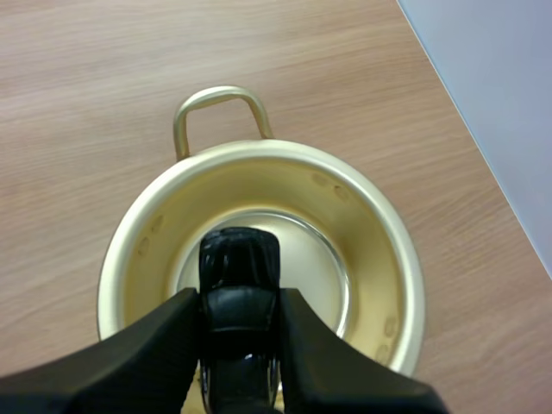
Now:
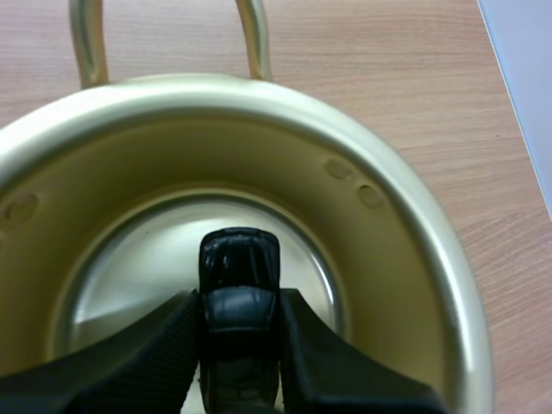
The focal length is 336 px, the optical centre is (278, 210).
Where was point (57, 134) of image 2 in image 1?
[171, 184]
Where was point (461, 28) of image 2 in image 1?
[410, 65]
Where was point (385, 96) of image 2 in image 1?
[358, 125]
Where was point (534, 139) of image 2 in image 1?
[478, 135]
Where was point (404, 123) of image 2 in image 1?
[375, 141]
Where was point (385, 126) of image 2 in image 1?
[361, 146]
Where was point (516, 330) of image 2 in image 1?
[483, 276]
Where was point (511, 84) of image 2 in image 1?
[455, 98]
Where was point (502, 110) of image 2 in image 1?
[451, 118]
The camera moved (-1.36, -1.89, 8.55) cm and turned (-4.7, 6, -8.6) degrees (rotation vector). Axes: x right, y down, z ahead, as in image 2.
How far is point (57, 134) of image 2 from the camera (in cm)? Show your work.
Same point in image 1: (171, 184)
Lens distortion: small
Without the rotation = (171, 184) rotated by (4.7, -6, 8.6) degrees = (137, 135)
Disparity in x = 137 - 57 = 80 px
Pixels from centre = 137 - 278 = -141 px
Depth = (focal length * move right - pixels from centre * move ahead) / disparity = (336 * (-1.36) - (-141) * 8.55) / 80 = (-456.96 - (-1205.55)) / 80 = 748.59 / 80 = 9.4 cm
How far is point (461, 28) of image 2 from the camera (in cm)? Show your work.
Same point in image 1: (410, 65)
Lens distortion: small
Without the rotation = (410, 65) rotated by (4.7, -6, 8.6) degrees = (397, 57)
Disparity in x = 397 - 461 = -64 px
Pixels from centre = 397 - 278 = 119 px
Depth = (focal length * move right - pixels from centre * move ahead) / disparity = (336 * (-1.36) - 119 * 8.55) / (-64) = (-456.96 - 1017.45) / (-64) = -1474.41 / (-64) = 23.0 cm
